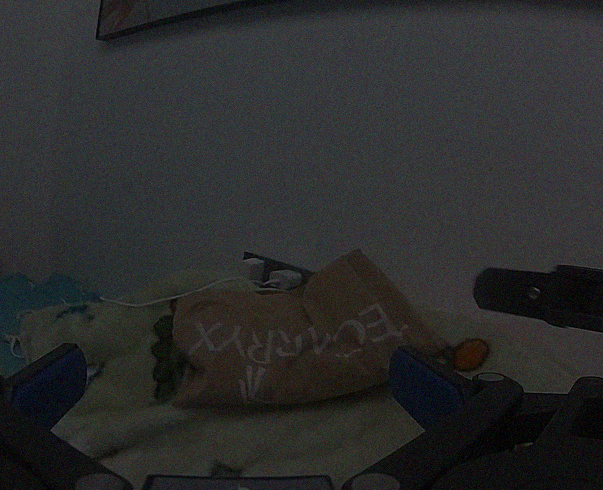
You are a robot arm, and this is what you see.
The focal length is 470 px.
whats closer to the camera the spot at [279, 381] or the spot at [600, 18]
the spot at [279, 381]

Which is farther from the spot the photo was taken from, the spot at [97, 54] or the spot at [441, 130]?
the spot at [97, 54]

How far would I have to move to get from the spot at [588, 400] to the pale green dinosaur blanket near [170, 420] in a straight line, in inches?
17.9 inches

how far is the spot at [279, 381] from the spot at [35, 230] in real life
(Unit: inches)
55.5 inches

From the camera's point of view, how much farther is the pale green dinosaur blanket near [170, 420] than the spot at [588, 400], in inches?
15.0 inches

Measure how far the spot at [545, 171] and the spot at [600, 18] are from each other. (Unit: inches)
10.1 inches

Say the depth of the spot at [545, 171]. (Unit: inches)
24.7 inches

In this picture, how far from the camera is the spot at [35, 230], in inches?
58.8 inches

